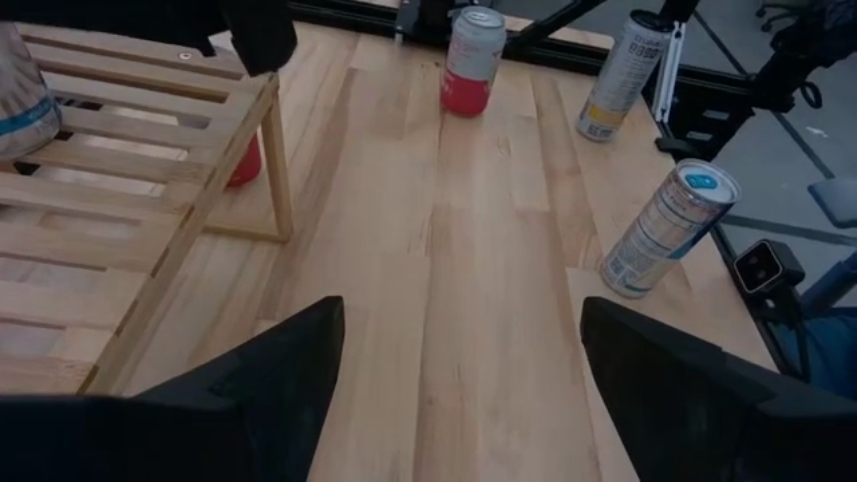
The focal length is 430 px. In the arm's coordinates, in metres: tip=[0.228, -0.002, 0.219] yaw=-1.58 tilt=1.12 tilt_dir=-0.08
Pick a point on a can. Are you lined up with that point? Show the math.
Can: at (698, 193)
Where the gripper would land if lowered straight down: below the image
Gap right in the image ≈ 0.212 m
Gap up in the image ≈ 0.200 m
Image right, in the arm's axes = (cos(yaw), sin(yaw)) = (cos(-1.58), sin(-1.58)) = (-0.009, -1.000)
Image up, in the arm's axes = (-sin(yaw), cos(yaw)) = (1.000, -0.009)
Move = gap right * image right + gap up * image up = 0.212 * (-0.009, -1.000) + 0.200 * (1.000, -0.009) = (0.198, -0.214) m
Target = tip + move = (0.228, -0.002) + (0.198, -0.214) = (0.426, -0.216) m
Distance to move = sqrt(0.198^2 + (-0.214)^2) = 0.292 m
Lined up (within 0.02 m)? 0.292 >= 0.02, so no
